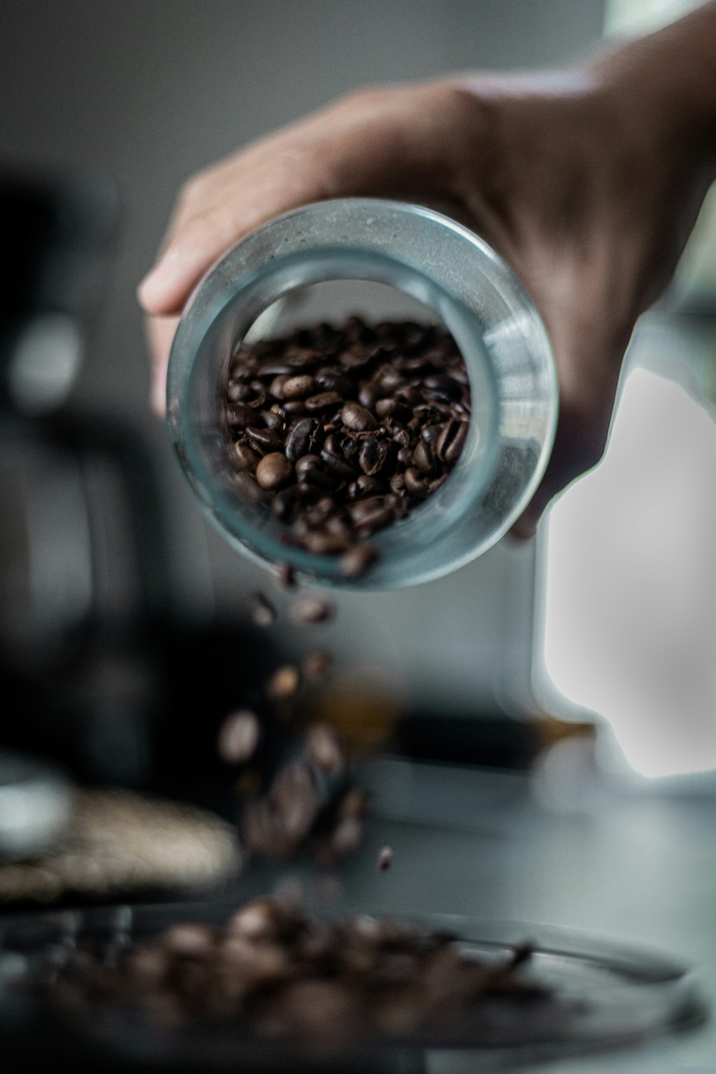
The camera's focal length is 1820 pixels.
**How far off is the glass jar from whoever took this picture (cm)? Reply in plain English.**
41.6 centimetres, roughly.

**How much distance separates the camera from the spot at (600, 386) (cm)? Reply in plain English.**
About 46.1 centimetres.

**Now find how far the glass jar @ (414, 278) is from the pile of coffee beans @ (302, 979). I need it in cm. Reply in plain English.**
Straight line: 15.8 centimetres.

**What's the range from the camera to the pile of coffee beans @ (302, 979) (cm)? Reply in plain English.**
Approximately 38.7 centimetres.

